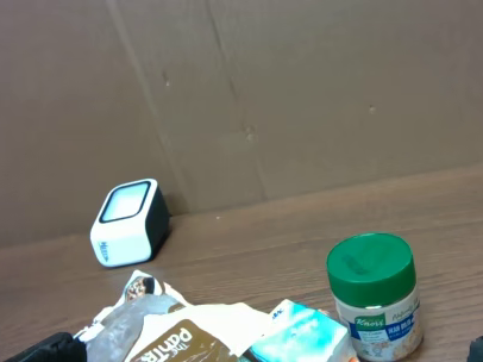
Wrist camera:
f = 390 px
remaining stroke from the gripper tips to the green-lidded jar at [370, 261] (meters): 0.173
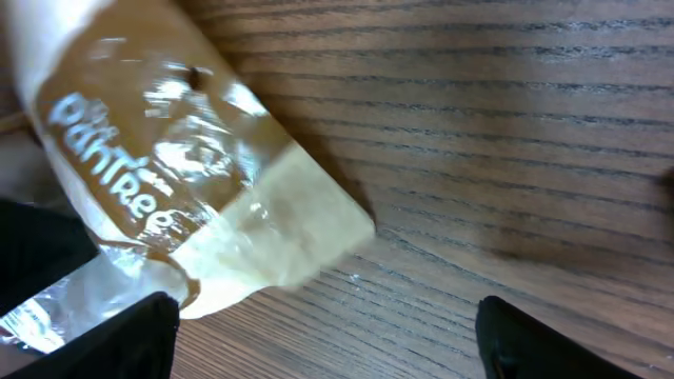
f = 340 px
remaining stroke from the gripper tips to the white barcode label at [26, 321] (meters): 0.056
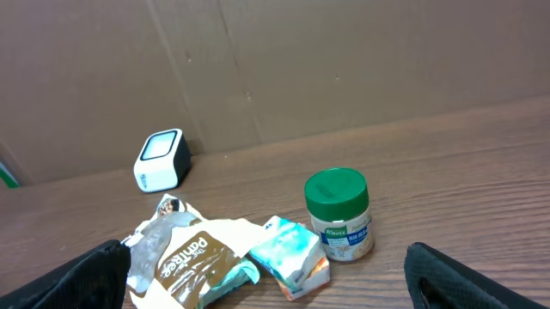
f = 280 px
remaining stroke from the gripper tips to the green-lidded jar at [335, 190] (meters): 0.169
